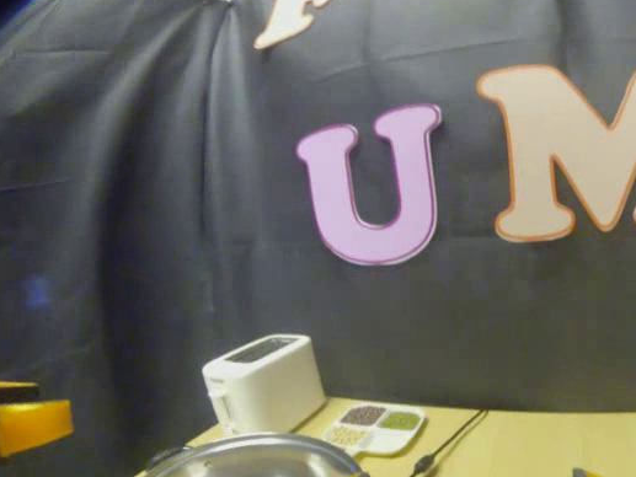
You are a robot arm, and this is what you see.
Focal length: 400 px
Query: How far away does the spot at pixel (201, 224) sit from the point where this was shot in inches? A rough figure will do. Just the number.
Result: 37
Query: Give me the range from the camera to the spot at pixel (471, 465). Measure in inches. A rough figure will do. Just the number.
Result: 17
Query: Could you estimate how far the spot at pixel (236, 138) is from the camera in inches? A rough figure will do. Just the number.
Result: 34
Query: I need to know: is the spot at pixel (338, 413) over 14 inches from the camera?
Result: Yes
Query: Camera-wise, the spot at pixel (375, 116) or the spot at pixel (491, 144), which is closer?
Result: spot at pixel (491, 144)
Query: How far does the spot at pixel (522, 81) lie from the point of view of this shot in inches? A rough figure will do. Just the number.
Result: 20
